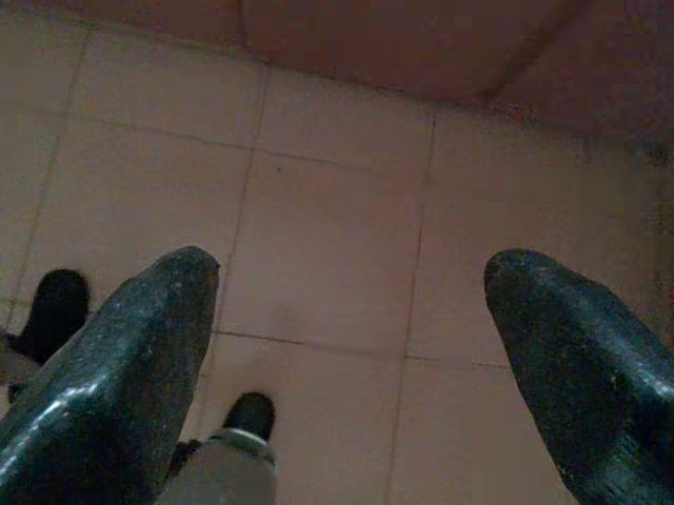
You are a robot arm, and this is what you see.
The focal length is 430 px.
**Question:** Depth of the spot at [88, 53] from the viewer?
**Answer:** 69.2 cm

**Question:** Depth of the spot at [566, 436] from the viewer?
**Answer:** 7.0 cm

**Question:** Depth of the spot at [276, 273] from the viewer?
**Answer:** 66.7 cm

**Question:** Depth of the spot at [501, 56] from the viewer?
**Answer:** 54.1 cm

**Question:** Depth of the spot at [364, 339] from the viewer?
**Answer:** 66.5 cm

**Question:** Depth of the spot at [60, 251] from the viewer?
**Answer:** 64.0 cm

